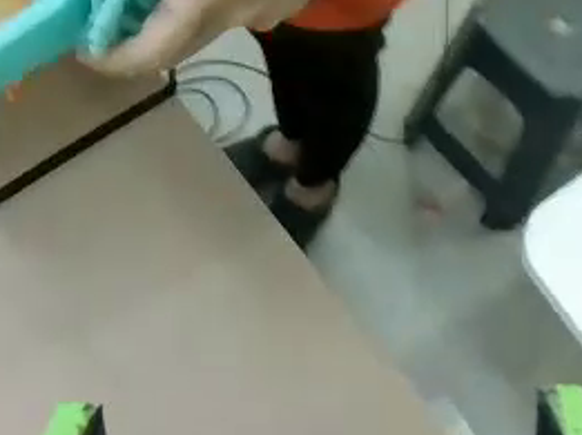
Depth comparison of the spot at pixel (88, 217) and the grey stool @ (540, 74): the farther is the grey stool @ (540, 74).
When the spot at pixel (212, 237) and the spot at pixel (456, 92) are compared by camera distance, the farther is the spot at pixel (456, 92).
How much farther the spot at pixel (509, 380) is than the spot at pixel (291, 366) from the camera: 2.6 ft.
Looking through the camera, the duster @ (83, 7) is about 1.2 ft away.
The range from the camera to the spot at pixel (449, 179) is 5.0 ft.
